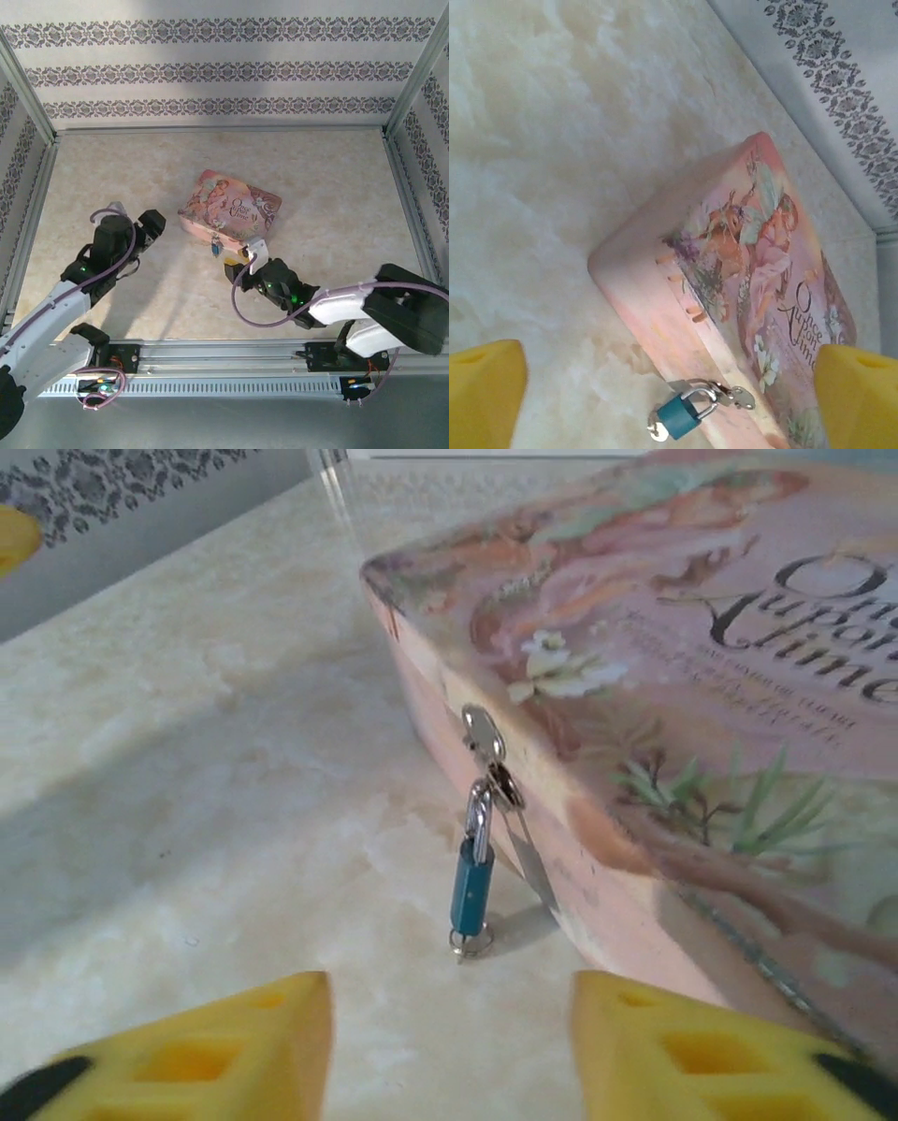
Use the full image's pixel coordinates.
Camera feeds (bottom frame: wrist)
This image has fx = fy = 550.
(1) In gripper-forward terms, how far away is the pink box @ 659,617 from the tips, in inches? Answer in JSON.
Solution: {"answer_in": 3.9}
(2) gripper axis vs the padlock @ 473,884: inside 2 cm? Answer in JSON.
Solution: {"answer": false}
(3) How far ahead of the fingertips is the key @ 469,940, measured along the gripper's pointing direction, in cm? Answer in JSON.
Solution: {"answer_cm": 8.3}
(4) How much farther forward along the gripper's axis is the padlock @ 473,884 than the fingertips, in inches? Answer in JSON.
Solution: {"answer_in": 2.9}
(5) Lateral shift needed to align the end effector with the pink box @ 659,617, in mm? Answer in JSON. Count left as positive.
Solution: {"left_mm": -62}
